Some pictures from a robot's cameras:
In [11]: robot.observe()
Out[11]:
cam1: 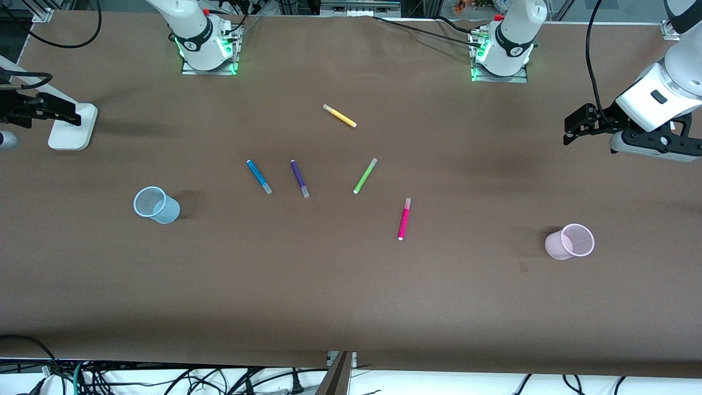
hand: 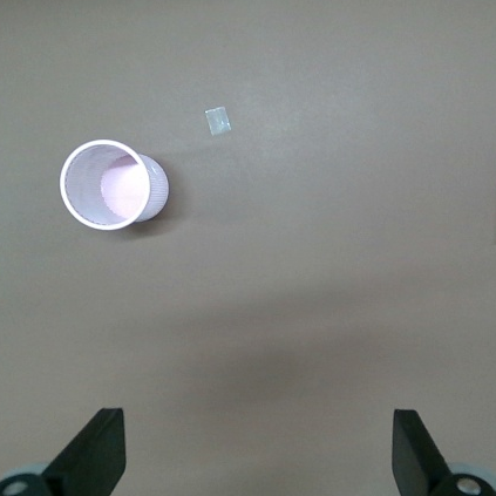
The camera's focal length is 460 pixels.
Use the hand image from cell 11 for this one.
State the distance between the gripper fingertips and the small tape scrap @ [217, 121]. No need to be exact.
434 mm
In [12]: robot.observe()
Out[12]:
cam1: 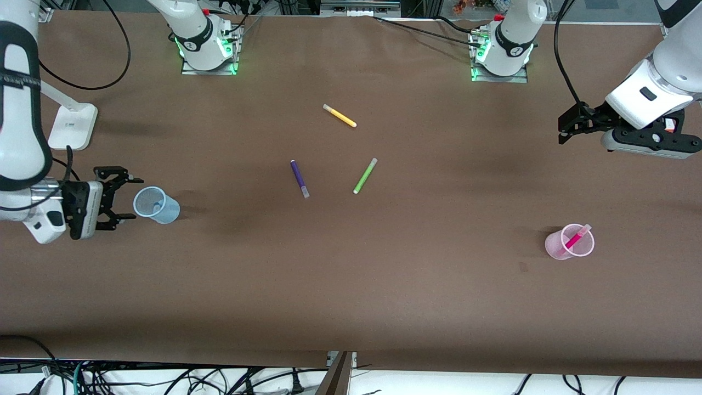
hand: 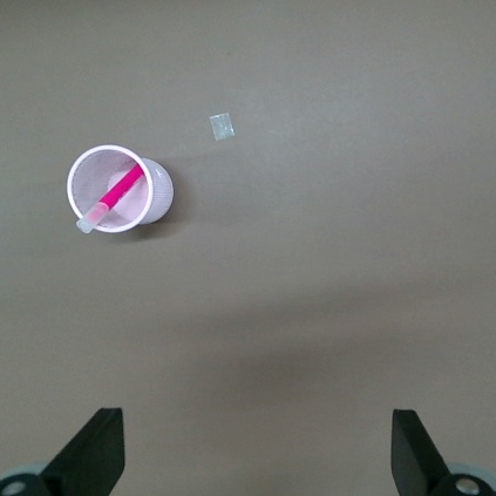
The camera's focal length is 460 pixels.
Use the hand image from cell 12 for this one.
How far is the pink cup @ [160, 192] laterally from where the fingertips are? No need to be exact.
133 mm left
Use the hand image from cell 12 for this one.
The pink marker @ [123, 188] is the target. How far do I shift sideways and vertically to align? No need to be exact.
173 mm left, 98 mm up
